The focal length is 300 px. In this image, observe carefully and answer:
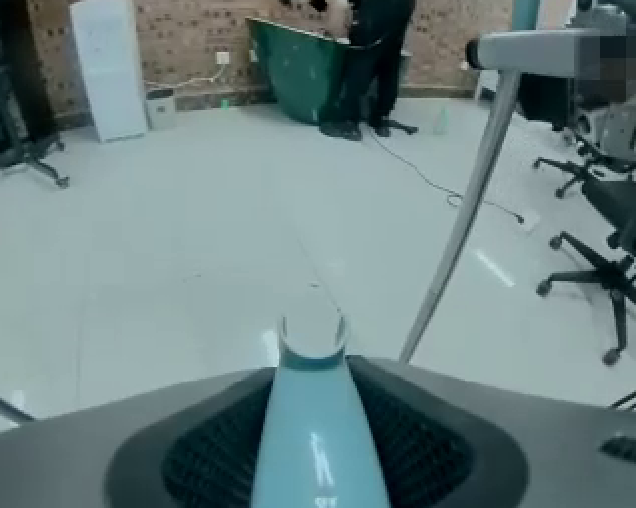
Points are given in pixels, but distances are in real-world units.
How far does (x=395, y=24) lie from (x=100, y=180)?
1773mm

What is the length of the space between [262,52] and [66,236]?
149.5 cm

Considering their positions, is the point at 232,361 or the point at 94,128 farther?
the point at 94,128

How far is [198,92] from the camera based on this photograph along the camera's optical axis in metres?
1.893

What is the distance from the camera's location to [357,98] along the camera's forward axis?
170.3 cm

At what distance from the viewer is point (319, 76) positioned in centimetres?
161.7

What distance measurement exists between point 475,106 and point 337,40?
7.116 feet

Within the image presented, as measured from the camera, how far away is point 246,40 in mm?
1774

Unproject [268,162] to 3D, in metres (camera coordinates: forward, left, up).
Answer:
(1.529, 0.264, 0.485)

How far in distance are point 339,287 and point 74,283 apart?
3.010 feet

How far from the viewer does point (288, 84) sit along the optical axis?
1.712 meters

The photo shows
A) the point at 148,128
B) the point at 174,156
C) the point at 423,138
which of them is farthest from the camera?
the point at 423,138

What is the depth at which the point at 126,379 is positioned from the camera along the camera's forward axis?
2.327 feet

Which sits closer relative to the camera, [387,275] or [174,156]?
[387,275]

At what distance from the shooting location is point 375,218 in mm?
1304

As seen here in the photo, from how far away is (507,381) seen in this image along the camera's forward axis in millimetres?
823

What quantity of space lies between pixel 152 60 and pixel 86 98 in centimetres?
52.8

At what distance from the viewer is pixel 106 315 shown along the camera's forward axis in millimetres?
820

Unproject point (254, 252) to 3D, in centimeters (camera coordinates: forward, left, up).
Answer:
(108.9, 23.3, 0.5)

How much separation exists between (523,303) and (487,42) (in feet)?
3.774

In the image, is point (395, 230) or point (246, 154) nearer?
point (395, 230)

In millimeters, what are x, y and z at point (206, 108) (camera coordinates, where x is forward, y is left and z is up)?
(1984, 832, 1070)

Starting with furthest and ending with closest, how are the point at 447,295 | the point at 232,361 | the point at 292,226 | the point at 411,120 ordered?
the point at 411,120 → the point at 292,226 → the point at 447,295 → the point at 232,361
